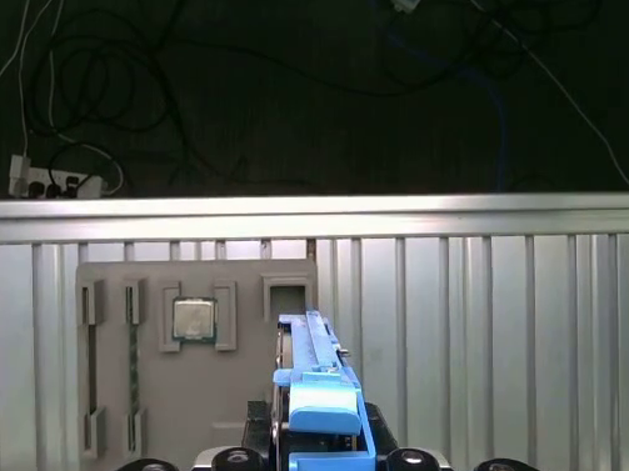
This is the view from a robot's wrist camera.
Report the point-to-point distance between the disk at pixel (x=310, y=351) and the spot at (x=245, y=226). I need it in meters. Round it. Roughly 0.3 m
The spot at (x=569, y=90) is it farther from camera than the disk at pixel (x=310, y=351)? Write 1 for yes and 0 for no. 1
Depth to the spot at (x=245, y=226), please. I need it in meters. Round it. Roughly 0.4 m
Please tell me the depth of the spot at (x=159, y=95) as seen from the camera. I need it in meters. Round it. Roughly 1.2 m
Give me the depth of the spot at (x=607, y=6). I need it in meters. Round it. Roughly 1.4 m
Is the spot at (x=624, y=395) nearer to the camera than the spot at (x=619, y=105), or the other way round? The spot at (x=624, y=395)
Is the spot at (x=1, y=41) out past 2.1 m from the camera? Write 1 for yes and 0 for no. 0
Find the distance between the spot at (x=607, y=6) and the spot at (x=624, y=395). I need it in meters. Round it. Roughly 1.3 m
